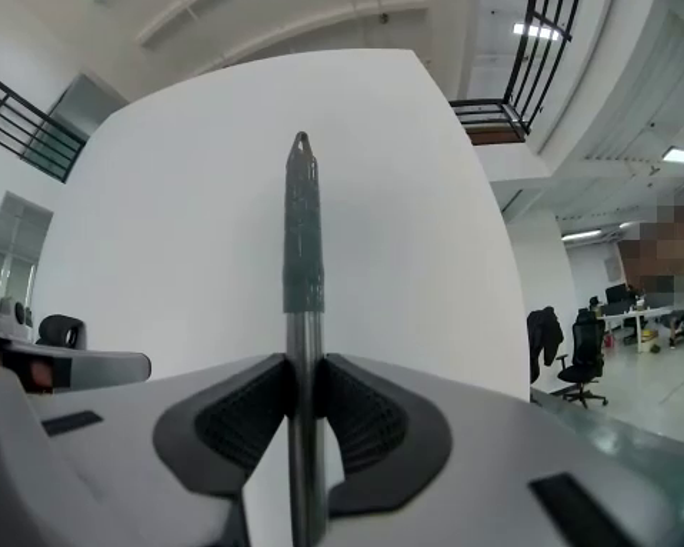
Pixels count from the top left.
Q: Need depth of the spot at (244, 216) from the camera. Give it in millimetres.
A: 443
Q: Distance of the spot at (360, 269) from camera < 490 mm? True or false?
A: true
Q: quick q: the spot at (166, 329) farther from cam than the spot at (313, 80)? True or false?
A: false
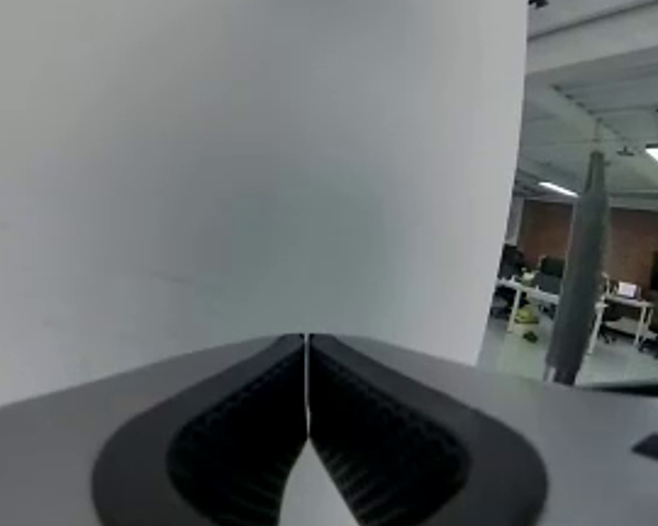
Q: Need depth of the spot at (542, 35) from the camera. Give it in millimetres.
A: 2080
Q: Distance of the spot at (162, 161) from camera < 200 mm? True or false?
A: false
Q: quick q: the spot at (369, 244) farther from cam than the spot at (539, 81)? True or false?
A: false
